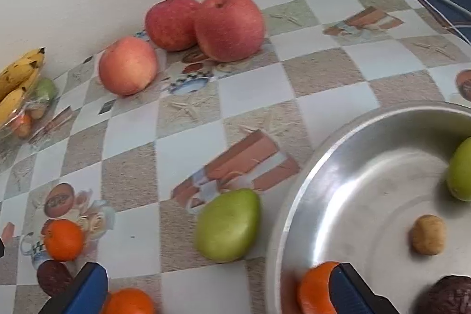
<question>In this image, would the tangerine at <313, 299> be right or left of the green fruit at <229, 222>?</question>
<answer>right</answer>
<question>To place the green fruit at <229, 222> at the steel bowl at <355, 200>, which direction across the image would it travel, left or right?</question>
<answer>right</answer>
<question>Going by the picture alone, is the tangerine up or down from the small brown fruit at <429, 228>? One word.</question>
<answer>down</answer>
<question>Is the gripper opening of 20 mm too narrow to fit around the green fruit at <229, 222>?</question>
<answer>Yes</answer>
